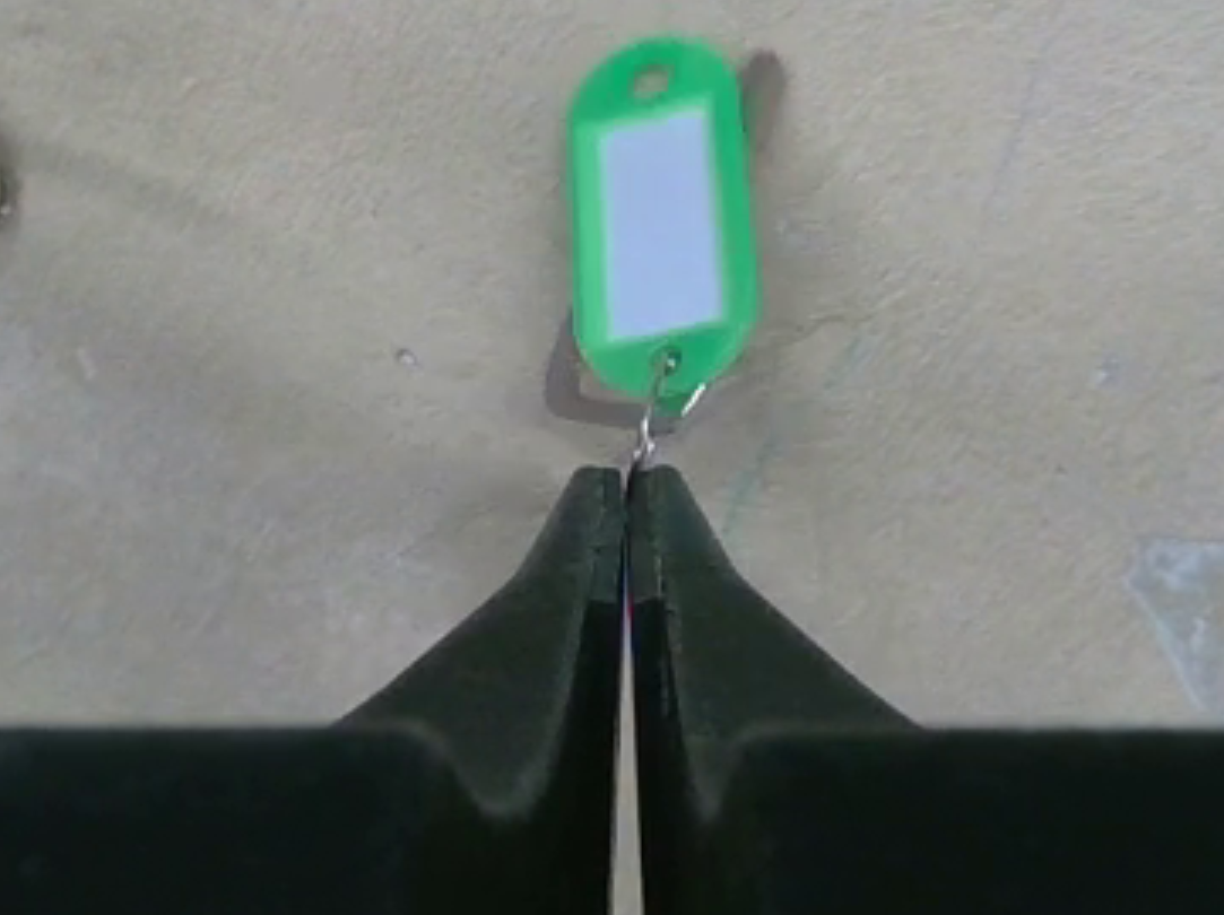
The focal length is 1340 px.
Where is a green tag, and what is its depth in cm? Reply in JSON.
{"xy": [656, 116], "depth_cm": 16.0}
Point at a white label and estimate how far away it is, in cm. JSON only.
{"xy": [656, 191], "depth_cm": 15.8}
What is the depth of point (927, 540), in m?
0.181
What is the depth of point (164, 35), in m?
0.171
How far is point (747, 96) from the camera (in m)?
0.173
